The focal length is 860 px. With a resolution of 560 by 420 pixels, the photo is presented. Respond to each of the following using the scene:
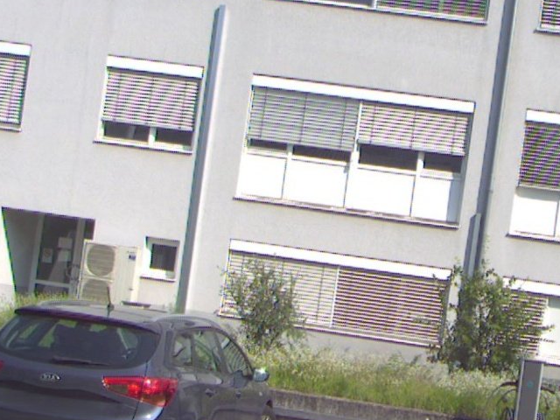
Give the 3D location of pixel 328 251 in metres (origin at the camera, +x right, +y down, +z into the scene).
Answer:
(0.94, 0.76, 16.47)

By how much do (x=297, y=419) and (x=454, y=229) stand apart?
661 cm

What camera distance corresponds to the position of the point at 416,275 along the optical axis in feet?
53.0

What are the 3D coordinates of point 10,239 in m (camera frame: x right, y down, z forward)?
(-5.37, 0.62, 18.03)

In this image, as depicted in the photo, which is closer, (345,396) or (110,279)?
(345,396)

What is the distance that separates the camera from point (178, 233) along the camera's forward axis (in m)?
17.0

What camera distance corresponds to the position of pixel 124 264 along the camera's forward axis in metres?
16.5

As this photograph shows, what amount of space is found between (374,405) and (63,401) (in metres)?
5.29

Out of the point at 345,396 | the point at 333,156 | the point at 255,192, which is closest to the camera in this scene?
the point at 345,396

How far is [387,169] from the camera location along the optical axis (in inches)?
655

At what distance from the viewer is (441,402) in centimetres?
1097

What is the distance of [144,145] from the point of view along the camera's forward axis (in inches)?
688

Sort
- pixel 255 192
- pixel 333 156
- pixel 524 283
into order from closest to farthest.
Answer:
1. pixel 524 283
2. pixel 255 192
3. pixel 333 156

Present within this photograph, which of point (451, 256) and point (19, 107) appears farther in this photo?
point (19, 107)

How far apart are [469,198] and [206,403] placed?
1039 cm

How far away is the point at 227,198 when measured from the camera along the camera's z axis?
16.9 m

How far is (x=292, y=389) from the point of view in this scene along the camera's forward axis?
11094 millimetres

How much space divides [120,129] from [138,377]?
13.8 m

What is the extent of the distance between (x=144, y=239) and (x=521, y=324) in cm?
753

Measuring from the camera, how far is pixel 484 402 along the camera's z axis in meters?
11.0

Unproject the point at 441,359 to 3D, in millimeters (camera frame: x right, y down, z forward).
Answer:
(2724, 2393, 14174)

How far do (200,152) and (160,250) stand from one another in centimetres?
198

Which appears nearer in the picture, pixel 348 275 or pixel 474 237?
pixel 474 237
